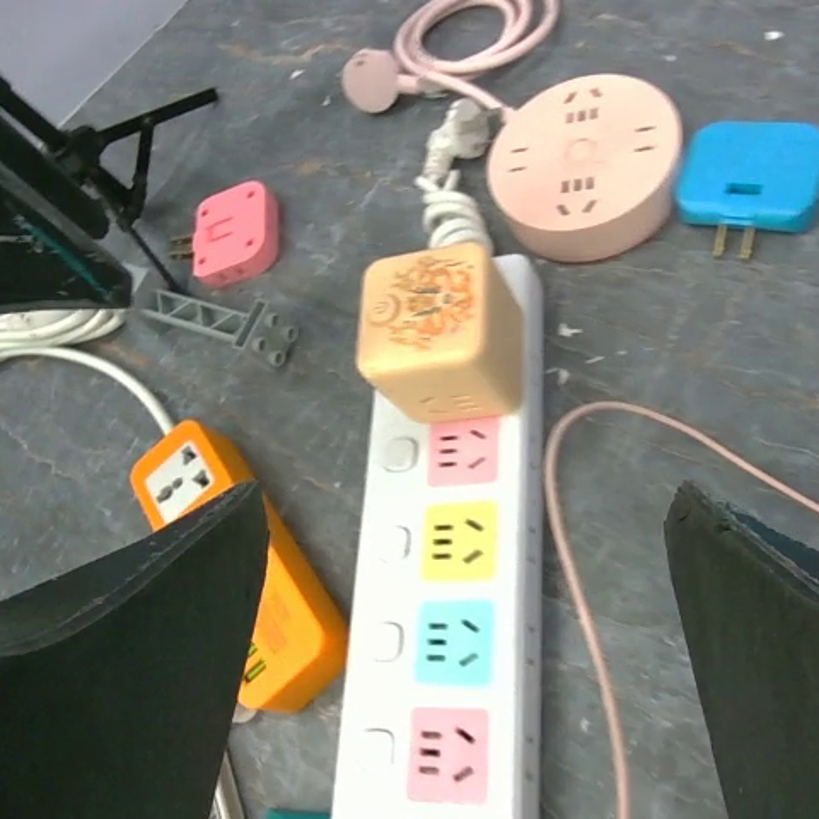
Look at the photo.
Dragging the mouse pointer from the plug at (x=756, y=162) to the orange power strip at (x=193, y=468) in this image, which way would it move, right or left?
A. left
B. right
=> A
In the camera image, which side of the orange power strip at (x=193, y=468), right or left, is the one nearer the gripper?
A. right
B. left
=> A
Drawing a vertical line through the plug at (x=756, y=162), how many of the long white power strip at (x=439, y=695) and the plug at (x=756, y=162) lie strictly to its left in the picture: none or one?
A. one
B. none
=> A
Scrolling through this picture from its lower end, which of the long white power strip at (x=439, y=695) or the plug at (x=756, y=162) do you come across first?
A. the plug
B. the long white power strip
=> B
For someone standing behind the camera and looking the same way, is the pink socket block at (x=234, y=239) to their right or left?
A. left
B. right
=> A
